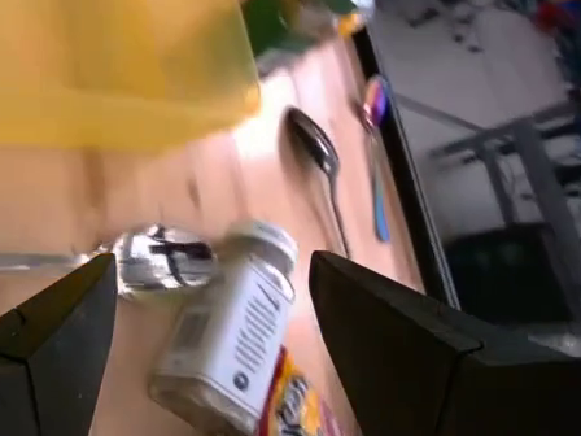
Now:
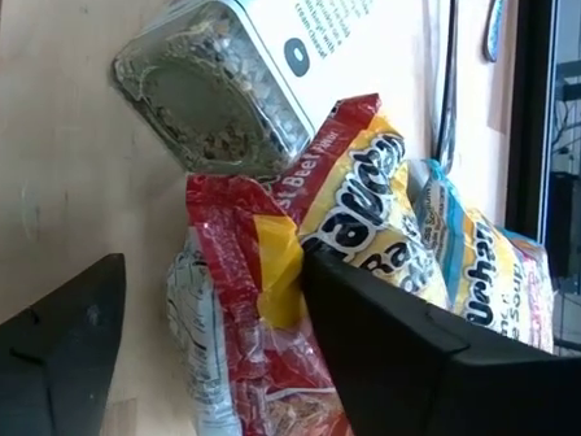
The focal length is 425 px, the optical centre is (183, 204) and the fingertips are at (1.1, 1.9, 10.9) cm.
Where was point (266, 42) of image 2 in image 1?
[224, 385]
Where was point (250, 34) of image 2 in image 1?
[215, 386]
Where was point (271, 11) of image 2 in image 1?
[224, 368]
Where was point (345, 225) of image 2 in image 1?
out of view
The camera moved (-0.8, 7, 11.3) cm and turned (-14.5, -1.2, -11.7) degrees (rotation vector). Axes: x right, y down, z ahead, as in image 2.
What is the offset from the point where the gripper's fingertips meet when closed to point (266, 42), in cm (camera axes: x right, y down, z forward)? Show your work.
Same point in image 1: (224, 385)
Lens distortion: small
Without the rotation = (224, 385) rotated by (14.5, 1.2, 11.7) degrees = (205, 274)
Parallax in y = 274 − 42 = 232 px
Pixels from centre = 274 − 204 = 70 px
Depth = (focal length × move down − pixels from centre × move ahead) ÷ parallax = (425 × 7 − 70 × 11.3) ÷ 232 = (2975 − 791) ÷ 232 = 2184 ÷ 232 = 9.4 cm
Right of the camera = (x − centre x) × depth ÷ focal length = (266 − 183) × 9.4 ÷ 425 = 1.8 cm
Down from the camera = (y − centre y) × depth ÷ focal length = (42 − 204) × 9.4 ÷ 425 = -3.6 cm
From the fingertips = (right, down, depth) − fingertips = (1.8, -3.6, 9.4) − (1.1, 1.9, 10.9) = (0.7, -5.5, -1.5) cm
Between the fingers? no
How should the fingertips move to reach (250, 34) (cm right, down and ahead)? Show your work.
Same point in image 1: (215, 386)
Lens distortion: small
Without the rotation = (215, 386) rotated by (14.5, 1.2, 11.7) degrees = (197, 273)
Parallax in y = 273 − 34 = 239 px
Pixels from centre = 273 − 204 = 69 px
Depth = (focal length × move down − pixels from centre × move ahead) ÷ parallax = (425 × 7 − 69 × 11.3) ÷ 239 = (2975 − 779.7) ÷ 239 = 2195.3 ÷ 239 = 9.2 cm
Right of the camera = (x − centre x) × depth ÷ focal length = (250 − 183) × 9.2 ÷ 425 = 1.5 cm
Down from the camera = (y − centre y) × depth ÷ focal length = (34 − 204) × 9.2 ÷ 425 = -3.7 cm
From the fingertips = (right, down, depth) − fingertips = (1.5, -3.7, 9.2) − (1.1, 1.9, 10.9) = (0.4, -5.6, -1.7) cm
Between the fingers? no
